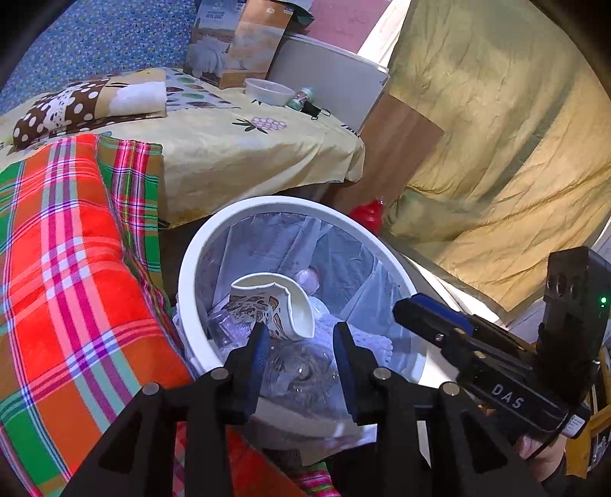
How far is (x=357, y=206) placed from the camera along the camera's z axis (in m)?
0.991

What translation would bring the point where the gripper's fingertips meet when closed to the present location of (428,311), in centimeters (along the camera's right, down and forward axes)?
(8.1, -0.7, 0.5)

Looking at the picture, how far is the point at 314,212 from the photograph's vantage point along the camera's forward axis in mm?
276

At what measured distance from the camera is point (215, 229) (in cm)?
19.2

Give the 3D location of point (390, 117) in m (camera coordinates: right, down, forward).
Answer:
(0.347, -0.597, 0.750)

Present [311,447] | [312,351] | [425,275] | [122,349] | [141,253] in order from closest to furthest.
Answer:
[122,349], [311,447], [312,351], [141,253], [425,275]

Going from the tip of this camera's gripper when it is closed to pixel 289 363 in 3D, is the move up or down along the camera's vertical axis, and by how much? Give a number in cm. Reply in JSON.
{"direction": "down", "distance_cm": 3.9}

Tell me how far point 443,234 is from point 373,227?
0.332m

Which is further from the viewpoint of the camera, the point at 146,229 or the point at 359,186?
the point at 359,186

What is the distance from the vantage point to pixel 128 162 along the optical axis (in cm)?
28.0

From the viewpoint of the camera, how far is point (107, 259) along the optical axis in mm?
128

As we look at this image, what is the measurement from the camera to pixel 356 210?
981mm

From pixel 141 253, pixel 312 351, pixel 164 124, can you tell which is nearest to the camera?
pixel 312 351

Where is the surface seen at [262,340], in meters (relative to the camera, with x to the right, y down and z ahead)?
(-0.019, 0.033, 0.104)

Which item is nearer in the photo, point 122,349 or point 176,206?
point 122,349

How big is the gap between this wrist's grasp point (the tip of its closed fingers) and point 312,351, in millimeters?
59

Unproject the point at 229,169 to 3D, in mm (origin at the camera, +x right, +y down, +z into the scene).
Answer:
(-171, -229, 491)

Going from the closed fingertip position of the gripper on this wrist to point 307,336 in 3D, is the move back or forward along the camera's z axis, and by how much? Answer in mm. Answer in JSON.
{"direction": "forward", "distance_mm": 57}

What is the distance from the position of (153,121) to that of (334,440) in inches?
26.84

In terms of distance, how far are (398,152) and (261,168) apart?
22.88 inches

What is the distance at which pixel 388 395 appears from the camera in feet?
0.211

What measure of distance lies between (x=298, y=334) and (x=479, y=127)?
1013 mm

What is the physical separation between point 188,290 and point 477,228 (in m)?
1.125

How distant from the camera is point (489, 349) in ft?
0.306

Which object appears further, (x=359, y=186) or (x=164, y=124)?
(x=359, y=186)

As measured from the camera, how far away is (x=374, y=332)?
0.278 metres

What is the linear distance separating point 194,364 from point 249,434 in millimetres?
61
